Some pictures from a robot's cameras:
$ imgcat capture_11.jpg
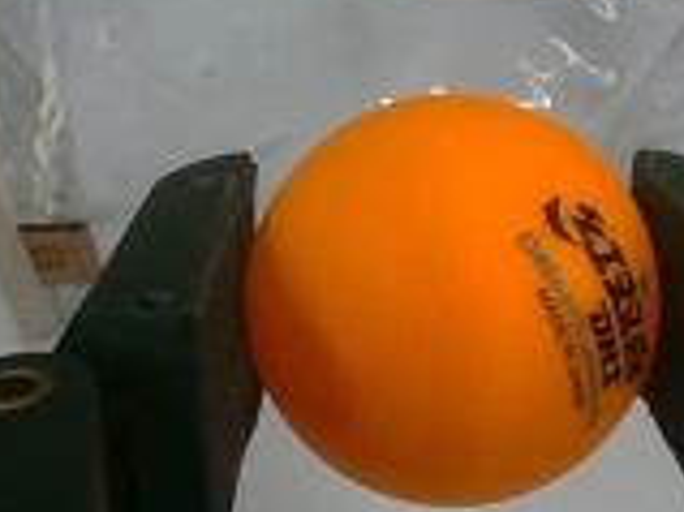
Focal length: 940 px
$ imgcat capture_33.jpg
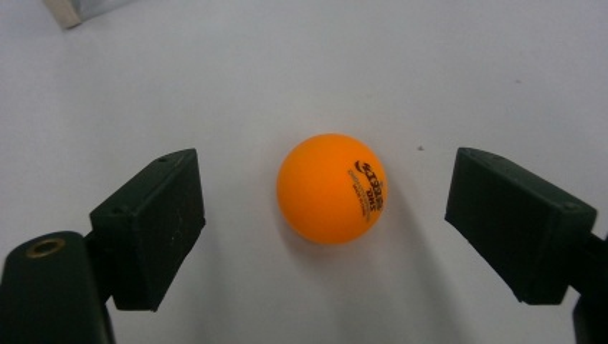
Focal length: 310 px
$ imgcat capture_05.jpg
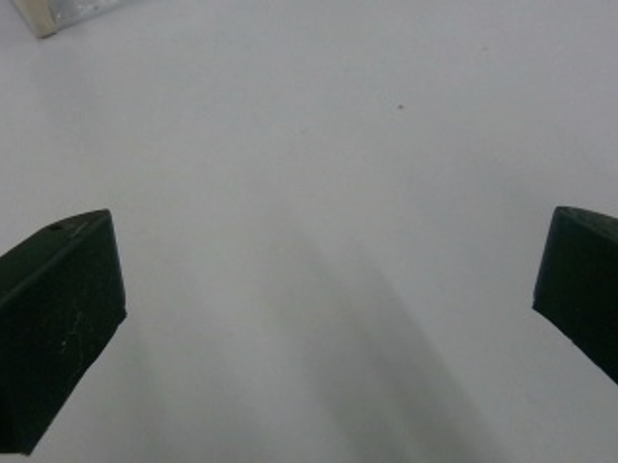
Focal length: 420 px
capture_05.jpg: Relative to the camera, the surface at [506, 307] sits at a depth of 15.3 centimeters.
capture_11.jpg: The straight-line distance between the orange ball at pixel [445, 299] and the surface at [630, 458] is 20.5 centimeters.
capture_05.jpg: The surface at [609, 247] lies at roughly 7.4 centimeters from the camera.
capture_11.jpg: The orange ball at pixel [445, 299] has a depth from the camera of 8.5 centimeters.
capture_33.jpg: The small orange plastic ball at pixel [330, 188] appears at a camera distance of 9.9 centimeters.
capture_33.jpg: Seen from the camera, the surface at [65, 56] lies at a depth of 16.4 centimeters.
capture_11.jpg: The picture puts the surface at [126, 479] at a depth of 8.0 centimeters.
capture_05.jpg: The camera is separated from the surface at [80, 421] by 13.8 centimeters.
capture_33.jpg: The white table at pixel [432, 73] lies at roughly 15.1 centimeters from the camera.
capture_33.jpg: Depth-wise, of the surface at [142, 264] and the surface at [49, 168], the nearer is the surface at [142, 264].
